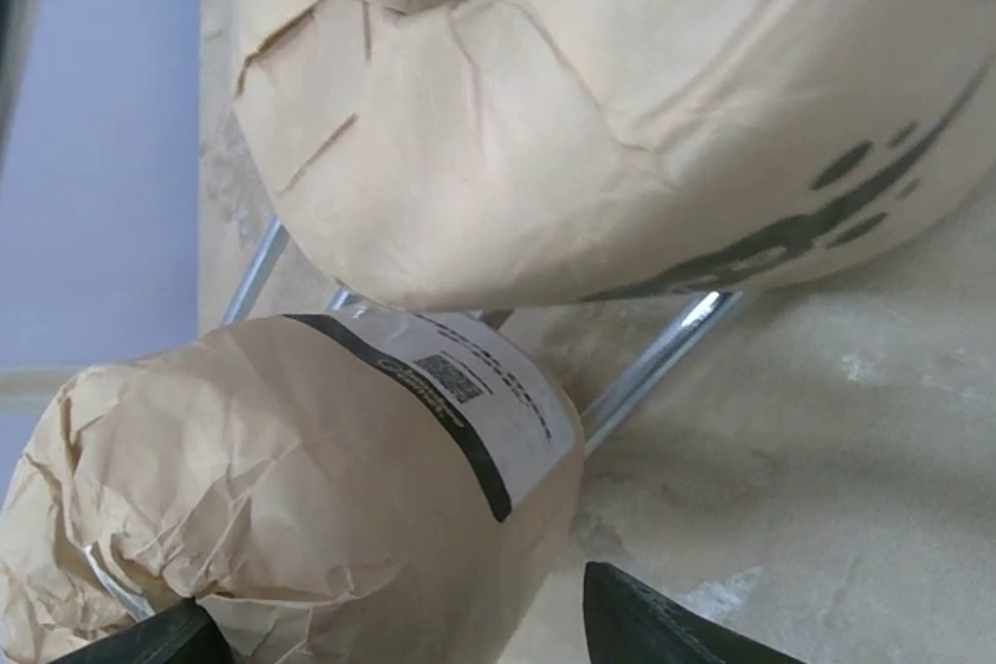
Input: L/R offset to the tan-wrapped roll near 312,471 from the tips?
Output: left by 1.5 cm
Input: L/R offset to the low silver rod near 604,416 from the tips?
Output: right by 5.6 cm
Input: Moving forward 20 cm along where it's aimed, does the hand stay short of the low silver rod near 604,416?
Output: no
